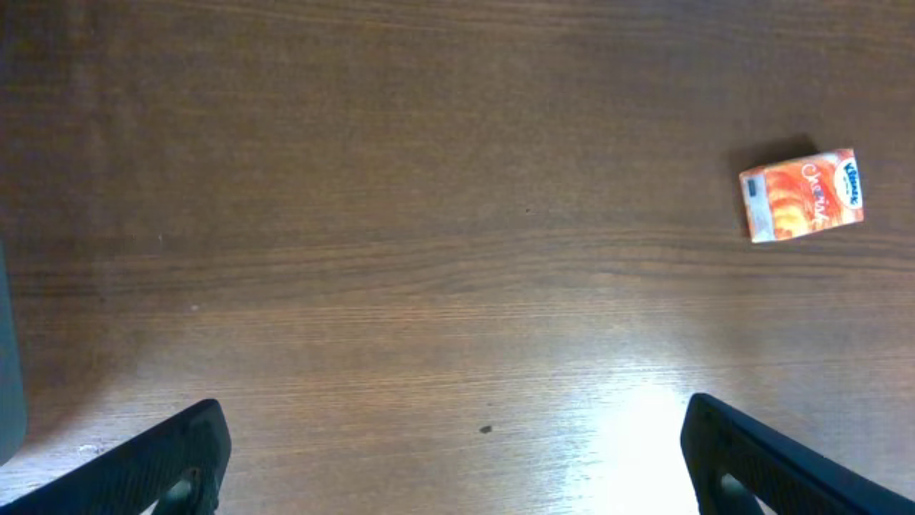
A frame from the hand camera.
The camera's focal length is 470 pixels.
Query: I need to line up with the small orange packet. How far sideways?
Result: Should be 23.8 cm to the right.
Query: how far ahead of the gripper tips is the small orange packet along its axis
Result: Approximately 23.6 cm.
